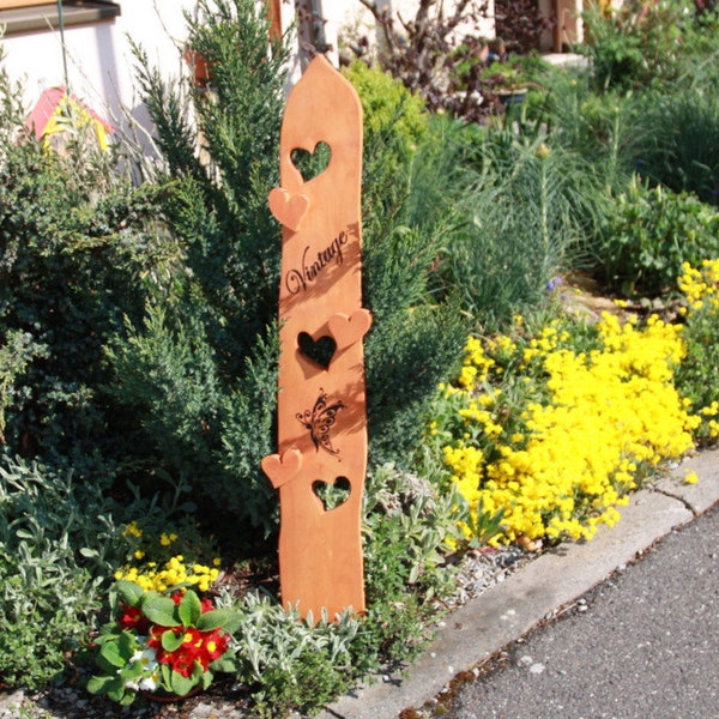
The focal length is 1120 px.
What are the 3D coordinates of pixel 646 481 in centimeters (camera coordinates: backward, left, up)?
(-464, -118, -50)

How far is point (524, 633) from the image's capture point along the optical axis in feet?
12.3

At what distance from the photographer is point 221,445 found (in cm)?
353

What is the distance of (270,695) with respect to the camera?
10.8 feet

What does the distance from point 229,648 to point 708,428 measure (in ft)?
8.44

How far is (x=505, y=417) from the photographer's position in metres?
4.60

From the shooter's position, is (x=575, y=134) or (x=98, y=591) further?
(x=575, y=134)

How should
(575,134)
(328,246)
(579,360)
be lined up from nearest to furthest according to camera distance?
(328,246)
(579,360)
(575,134)

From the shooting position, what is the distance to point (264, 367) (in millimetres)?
3363

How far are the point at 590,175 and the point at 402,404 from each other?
355 centimetres

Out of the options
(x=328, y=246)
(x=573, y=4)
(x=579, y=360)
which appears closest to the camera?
(x=328, y=246)

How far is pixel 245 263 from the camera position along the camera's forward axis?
3.58 meters

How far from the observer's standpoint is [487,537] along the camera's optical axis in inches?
159

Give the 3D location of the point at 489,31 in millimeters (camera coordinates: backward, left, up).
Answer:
(-9312, -1077, 2715)

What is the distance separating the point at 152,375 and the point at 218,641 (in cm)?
80

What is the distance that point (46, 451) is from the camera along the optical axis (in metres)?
3.99

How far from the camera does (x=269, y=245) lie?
3.54 meters

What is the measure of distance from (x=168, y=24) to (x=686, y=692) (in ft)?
15.1

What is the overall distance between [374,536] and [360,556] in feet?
0.93

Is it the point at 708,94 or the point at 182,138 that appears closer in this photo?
the point at 182,138

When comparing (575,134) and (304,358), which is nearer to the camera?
(304,358)

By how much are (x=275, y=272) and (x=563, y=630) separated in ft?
5.04

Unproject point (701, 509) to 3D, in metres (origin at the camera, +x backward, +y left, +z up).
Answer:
(-4.51, -1.37, -0.60)
